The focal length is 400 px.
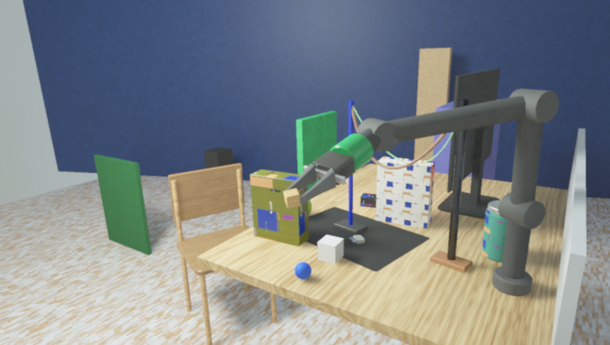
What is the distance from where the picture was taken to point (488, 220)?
1044mm

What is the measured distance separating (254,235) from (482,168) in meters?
0.816

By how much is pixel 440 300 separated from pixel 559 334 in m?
0.285

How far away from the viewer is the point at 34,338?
2.200 m

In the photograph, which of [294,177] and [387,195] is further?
[387,195]

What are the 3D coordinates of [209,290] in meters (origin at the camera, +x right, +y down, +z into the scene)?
(-0.623, 0.768, 2.612)

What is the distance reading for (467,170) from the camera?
4.358ft

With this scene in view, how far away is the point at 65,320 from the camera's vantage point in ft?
7.697

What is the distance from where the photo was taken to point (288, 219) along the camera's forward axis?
1.154m

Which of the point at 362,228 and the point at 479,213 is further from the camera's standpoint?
the point at 479,213

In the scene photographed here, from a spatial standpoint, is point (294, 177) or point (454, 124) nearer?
point (454, 124)

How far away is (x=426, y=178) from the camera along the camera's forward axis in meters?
1.213

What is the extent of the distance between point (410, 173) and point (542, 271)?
432mm

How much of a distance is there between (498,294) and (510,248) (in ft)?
0.362

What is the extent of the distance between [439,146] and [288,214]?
1.628 m

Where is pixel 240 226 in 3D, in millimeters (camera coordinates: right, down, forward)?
(-395, 329, 2453)

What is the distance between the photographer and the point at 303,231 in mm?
1169

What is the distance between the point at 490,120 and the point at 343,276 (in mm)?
499

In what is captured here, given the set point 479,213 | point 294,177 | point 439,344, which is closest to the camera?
point 439,344

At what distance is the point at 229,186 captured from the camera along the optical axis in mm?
2355

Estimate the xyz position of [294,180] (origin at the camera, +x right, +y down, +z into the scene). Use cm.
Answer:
(-2.9, 2.1, 111.4)

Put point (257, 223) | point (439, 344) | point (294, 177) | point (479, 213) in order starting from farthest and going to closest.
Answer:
point (479, 213) > point (257, 223) > point (294, 177) > point (439, 344)

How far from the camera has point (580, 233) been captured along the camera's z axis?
2.139 ft
